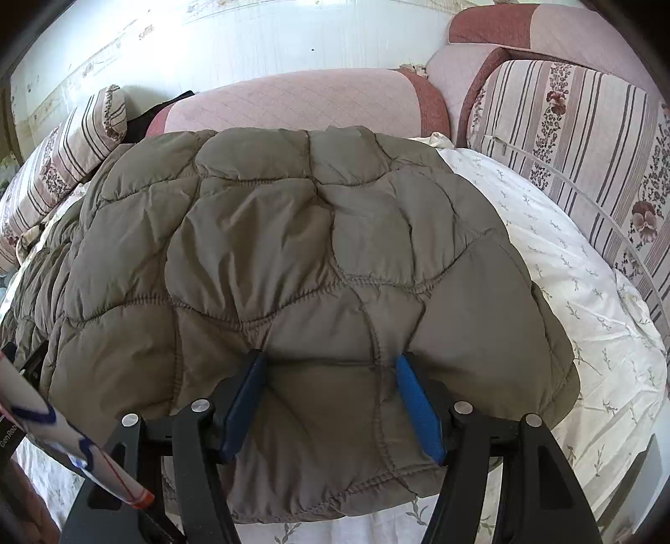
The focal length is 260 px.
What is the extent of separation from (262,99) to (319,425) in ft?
2.065

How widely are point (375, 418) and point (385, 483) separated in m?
0.031

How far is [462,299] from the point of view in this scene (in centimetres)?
11.5

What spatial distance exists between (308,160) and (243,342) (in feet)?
0.492

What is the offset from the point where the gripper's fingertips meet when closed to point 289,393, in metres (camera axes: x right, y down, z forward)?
(-0.020, 0.010, -0.023)

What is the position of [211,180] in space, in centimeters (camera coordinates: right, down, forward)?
(-8.0, -7.3, 14.8)

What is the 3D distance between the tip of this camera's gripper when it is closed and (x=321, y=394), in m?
0.026

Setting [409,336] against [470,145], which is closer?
[409,336]

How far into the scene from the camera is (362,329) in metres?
0.117

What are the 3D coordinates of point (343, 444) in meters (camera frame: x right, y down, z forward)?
(0.005, 0.065, 0.093)

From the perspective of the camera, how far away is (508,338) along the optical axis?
9.6cm

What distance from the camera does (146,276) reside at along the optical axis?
0.343 feet

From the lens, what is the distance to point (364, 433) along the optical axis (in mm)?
96

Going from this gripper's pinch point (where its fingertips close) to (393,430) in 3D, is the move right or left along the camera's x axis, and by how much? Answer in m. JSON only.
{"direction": "right", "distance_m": 0.025}

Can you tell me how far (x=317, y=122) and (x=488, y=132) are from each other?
0.412 metres

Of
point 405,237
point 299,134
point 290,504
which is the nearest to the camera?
point 290,504

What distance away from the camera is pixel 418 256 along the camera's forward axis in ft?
0.435

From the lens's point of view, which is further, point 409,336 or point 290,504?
point 409,336

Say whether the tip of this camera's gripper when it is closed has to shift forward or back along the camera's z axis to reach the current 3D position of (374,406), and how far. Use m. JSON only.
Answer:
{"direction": "back", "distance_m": 0.026}

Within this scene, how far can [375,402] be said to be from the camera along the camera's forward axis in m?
0.104

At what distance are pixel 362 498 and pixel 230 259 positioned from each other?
4.92 inches

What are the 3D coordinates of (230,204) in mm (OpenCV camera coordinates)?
(-58, -48, 134)

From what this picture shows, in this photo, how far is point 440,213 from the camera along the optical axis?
0.150m

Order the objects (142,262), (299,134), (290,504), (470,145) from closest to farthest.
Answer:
(290,504) < (142,262) < (299,134) < (470,145)

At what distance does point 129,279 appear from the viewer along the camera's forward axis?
99 mm

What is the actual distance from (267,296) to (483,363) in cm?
10.4

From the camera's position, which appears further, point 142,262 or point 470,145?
point 470,145
